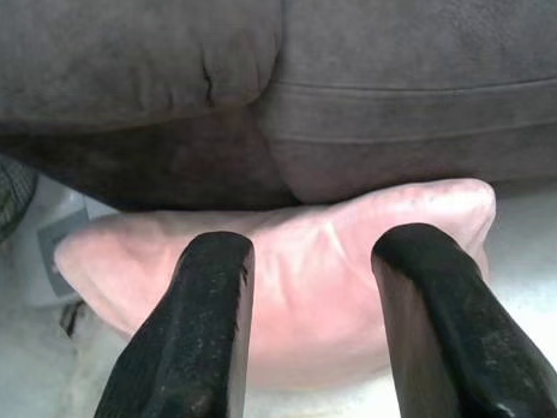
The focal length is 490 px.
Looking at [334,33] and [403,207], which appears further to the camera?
[403,207]

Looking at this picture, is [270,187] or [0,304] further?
[0,304]

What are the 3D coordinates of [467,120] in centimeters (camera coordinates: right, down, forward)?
(14.1, -6.6, 36.3)

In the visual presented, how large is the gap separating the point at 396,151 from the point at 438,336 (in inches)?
13.02

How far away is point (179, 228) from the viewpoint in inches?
17.36

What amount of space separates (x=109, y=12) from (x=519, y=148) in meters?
0.327

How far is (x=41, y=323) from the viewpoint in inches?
31.59

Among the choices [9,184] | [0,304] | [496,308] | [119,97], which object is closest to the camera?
[496,308]

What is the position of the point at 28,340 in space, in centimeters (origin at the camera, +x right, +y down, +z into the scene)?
(-41.4, 21.7, 80.0)

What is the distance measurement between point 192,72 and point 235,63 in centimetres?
2.4

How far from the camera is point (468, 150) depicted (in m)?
0.393

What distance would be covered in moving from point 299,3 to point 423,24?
0.295ft

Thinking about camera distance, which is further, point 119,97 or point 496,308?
point 119,97

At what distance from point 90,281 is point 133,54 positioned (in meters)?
0.258

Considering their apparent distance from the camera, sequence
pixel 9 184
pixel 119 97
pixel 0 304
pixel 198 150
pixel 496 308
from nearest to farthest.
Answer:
pixel 496 308 → pixel 119 97 → pixel 198 150 → pixel 9 184 → pixel 0 304

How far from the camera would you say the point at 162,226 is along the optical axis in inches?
17.39

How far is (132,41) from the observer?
0.249 meters

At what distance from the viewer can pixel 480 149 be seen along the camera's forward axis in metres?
0.393

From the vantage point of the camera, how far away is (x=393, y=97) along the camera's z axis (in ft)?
1.124

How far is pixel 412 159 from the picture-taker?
0.393 metres

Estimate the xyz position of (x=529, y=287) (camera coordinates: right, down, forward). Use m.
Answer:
(0.328, 0.103, 0.627)

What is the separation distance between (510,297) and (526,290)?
0.022 metres

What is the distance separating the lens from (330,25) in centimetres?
31.3
